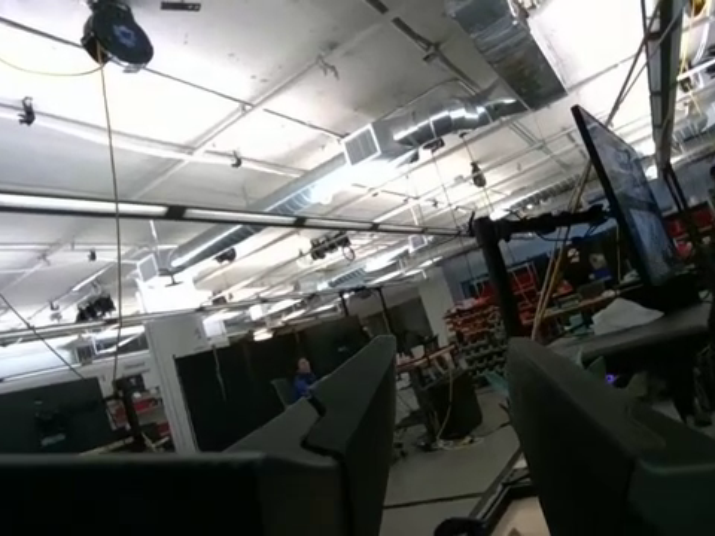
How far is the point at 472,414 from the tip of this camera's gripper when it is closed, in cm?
397.9

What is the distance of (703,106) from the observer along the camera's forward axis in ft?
14.46

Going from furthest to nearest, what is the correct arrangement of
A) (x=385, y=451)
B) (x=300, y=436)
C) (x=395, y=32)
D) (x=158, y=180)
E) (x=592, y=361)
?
(x=158, y=180)
(x=395, y=32)
(x=592, y=361)
(x=385, y=451)
(x=300, y=436)

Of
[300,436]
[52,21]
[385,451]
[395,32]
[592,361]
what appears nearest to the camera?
[300,436]

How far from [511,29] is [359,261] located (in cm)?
304.8

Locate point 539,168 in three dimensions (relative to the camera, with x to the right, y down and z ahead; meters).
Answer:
(2.026, -1.099, 5.167)

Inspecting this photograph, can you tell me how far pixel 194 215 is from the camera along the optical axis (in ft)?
11.97

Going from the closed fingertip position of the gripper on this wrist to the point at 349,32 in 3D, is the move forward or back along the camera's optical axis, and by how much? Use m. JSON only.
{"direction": "forward", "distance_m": 2.730}

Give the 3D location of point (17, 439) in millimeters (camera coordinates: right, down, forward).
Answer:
(-1737, 886, 2650)

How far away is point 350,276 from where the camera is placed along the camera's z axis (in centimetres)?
518.9

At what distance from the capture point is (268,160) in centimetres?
396.2

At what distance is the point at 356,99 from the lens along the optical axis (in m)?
3.48

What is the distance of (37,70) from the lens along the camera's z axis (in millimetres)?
2548

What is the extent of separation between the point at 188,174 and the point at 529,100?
2.62 metres

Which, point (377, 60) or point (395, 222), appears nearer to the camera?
point (377, 60)

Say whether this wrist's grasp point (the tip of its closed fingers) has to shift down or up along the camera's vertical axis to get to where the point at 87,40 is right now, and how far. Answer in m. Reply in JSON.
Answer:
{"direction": "up", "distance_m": 0.999}

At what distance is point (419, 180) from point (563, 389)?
5093mm

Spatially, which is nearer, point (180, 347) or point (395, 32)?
point (395, 32)

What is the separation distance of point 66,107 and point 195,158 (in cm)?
88.1

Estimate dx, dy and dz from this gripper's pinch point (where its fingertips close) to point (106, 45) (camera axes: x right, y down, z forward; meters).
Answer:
(-1.083, -0.969, 2.064)

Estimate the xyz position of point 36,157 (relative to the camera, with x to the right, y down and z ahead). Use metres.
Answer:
(-1.969, -0.685, 3.190)

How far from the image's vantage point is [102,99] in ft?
9.43

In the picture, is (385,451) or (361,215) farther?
(361,215)

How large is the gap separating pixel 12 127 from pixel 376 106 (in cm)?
222.8

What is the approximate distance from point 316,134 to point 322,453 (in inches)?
153.96

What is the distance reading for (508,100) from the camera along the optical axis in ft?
11.12

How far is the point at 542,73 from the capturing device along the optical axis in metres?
3.04
